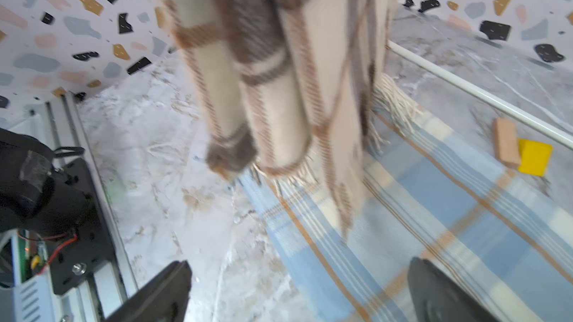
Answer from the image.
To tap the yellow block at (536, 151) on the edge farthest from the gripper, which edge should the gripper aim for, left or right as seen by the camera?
right
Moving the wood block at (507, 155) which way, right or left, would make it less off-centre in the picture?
left
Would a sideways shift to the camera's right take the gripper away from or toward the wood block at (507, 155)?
toward
